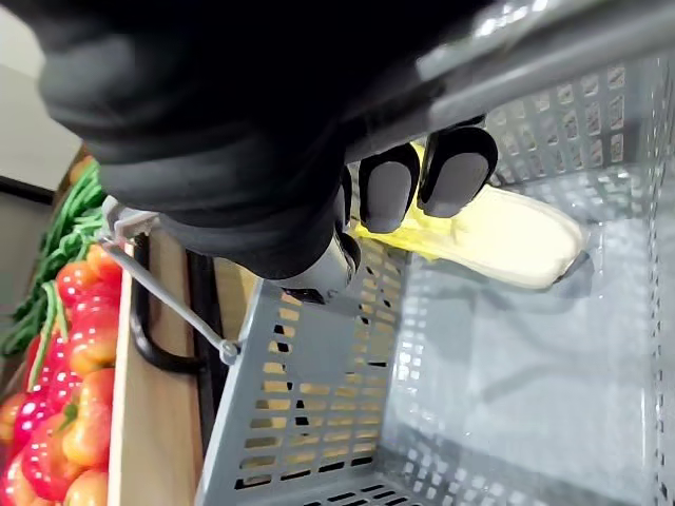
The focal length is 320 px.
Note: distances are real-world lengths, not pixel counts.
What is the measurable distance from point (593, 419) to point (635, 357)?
0.183 feet

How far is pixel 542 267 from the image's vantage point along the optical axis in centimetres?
26.3

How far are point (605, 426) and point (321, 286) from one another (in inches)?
10.62

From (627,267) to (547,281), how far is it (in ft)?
0.181

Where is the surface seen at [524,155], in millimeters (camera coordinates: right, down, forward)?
(166, -93, 269)

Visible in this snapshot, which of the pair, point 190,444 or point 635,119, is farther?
point 190,444

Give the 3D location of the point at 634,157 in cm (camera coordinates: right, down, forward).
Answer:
(23.3, -8.2, 23.9)

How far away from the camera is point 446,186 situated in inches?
4.25

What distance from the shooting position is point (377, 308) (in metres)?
0.341

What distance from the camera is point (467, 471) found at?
0.923 ft

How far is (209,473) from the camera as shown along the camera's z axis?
0.227m

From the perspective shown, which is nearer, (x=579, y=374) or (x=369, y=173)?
(x=369, y=173)

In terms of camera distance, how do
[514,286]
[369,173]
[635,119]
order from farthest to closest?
[514,286] > [635,119] > [369,173]

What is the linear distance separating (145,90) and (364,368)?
31.7 cm

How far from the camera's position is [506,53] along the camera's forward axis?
5.8 centimetres

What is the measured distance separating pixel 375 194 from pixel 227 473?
0.759ft

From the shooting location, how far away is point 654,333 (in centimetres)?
22.9

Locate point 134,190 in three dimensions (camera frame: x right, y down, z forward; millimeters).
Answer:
(-37, -14, 61)

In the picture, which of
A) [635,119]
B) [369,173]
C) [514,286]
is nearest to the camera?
[369,173]

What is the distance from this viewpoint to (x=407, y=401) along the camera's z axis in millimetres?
328

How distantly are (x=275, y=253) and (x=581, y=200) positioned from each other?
0.986 ft

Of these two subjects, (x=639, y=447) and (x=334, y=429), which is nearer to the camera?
(x=639, y=447)

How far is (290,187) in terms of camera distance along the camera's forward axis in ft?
0.213
